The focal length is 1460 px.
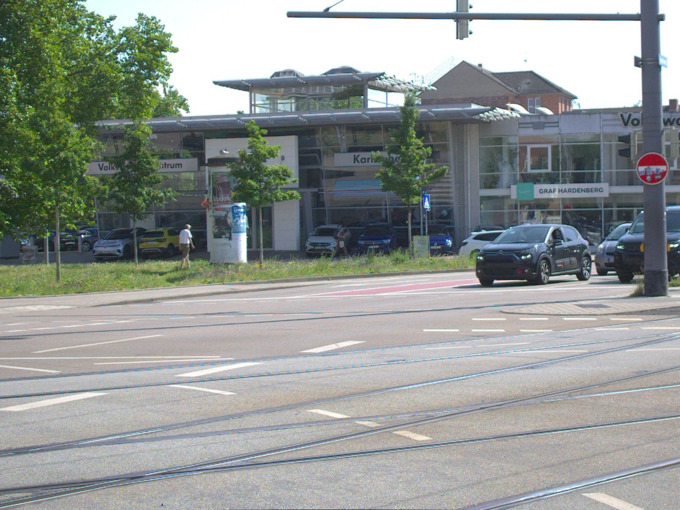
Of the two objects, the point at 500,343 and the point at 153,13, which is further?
the point at 153,13

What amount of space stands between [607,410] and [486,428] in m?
1.42

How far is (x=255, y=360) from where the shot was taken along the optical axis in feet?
55.4

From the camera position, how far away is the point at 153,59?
56.2 metres

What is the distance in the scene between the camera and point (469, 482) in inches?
340

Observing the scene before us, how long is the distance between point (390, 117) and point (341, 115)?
2.60 meters

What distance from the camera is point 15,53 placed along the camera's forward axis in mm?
57667

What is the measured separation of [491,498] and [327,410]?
4202mm

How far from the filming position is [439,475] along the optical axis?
891 cm

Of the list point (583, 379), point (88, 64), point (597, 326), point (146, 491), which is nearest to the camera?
point (146, 491)

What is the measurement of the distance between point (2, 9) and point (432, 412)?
42.3 metres

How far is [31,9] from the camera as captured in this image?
49058 millimetres

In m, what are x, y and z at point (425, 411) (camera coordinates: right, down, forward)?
(0.70, 1.28, 11.96)

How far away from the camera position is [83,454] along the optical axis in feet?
33.2

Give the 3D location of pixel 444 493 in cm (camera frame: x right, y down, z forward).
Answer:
(59, 135, 831)

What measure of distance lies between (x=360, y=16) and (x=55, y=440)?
70.4 ft

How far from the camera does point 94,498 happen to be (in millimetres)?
8453

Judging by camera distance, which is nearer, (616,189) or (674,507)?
(674,507)

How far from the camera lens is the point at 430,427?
11.1 metres

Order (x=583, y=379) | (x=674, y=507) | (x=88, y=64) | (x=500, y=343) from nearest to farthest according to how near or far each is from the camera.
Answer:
1. (x=674, y=507)
2. (x=583, y=379)
3. (x=500, y=343)
4. (x=88, y=64)

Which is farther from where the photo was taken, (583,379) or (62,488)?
(583,379)

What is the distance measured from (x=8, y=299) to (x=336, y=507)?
25.8 metres

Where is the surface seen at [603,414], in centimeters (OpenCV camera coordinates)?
(212, 127, 1173)
